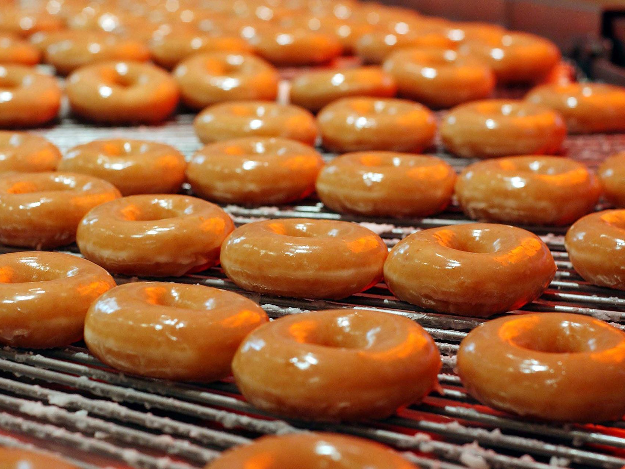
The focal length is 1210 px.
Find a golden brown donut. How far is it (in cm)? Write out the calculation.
Pixel: (336, 365)
Endpoints: (233, 370), (441, 362)
Size in the image = √((441 − 233)² + (370 − 362)²) = 208 px
Actual size ≈ 9.0 cm
Depth = focal length × actual size / size in the image = 1210 × 9.0 / 208 = 52.4 cm
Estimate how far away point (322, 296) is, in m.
0.639
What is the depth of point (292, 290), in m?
0.635
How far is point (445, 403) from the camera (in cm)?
54.9
